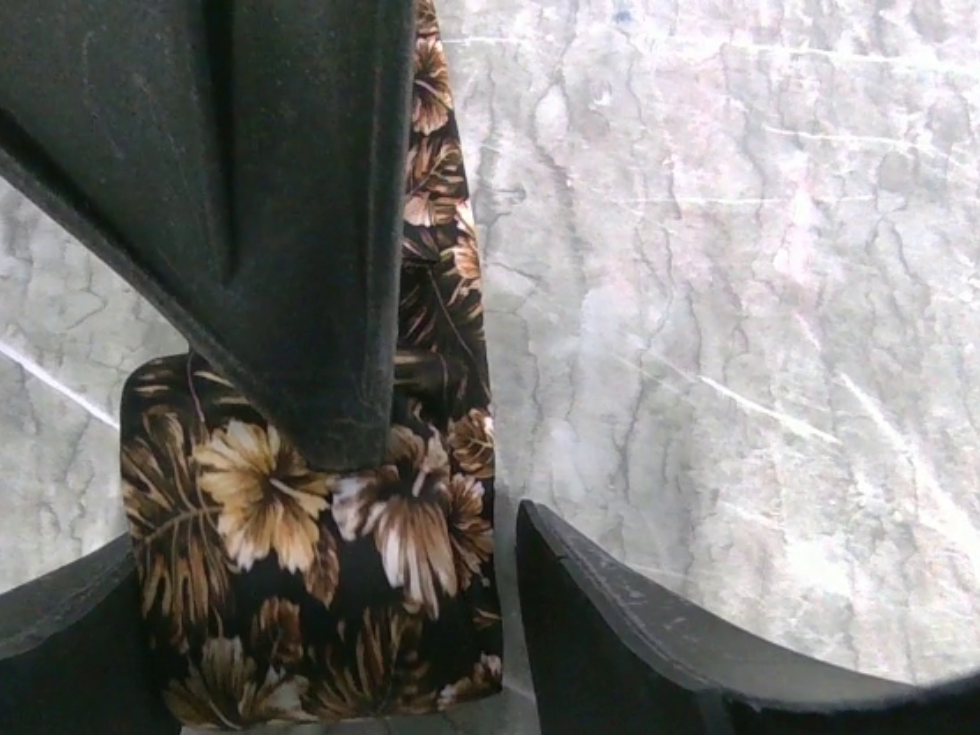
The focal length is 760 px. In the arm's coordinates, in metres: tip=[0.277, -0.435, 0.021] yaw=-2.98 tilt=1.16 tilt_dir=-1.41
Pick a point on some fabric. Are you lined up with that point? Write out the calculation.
Fabric: pixel (323, 612)
Where the gripper would land, going straight down: (365, 517)
Error right in the image: about -0.004 m
Error up in the image: about -0.020 m
Image right, in the arm's axes = (cos(yaw), sin(yaw)) = (cos(-2.98), sin(-2.98)) = (-0.987, -0.161)
Image up, in the arm's axes = (-sin(yaw), cos(yaw)) = (0.161, -0.987)
Move = error right * image right + error up * image up = -0.004 * (-0.987, -0.161) + (-0.020) * (0.161, -0.987) = (0.001, 0.020) m
Goal = tip + move = (0.277, -0.435) + (0.001, 0.020) = (0.278, -0.415) m
Distance to move = sqrt(0.001^2 + 0.020^2) = 0.02002 m
Lined up (within 0.02 m)? 0.02002 >= 0.02, so no
